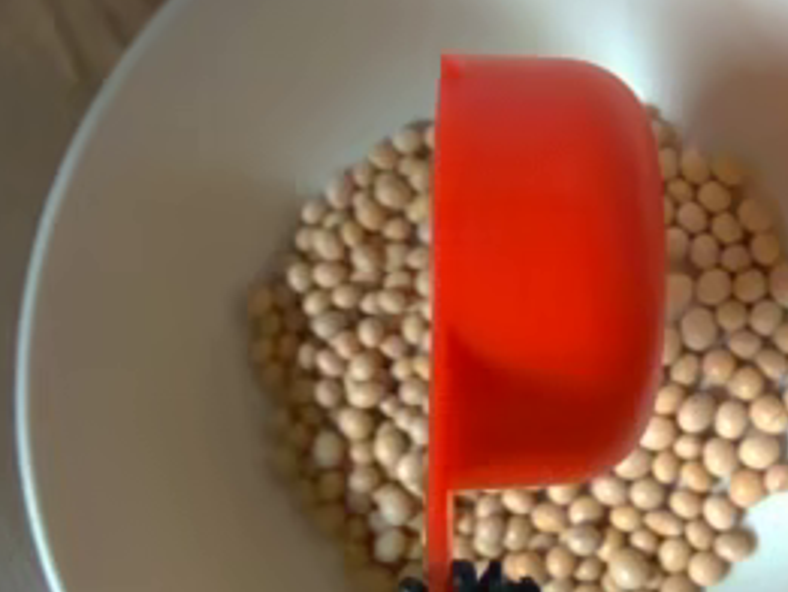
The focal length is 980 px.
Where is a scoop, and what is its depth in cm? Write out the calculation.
Pixel: (544, 140)
Opposite edges: (432, 351), (659, 355)
Apparent span = √((659 - 432)² + (355 - 351)²) = 227 px
Actual span ≈ 2.8 cm
Distance from the camera = focal length × actual span / apparent span = 980 × 2.8 / 227 = 12.1 cm
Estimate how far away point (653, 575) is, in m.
0.190
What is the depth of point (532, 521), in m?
0.203
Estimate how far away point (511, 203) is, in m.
0.113
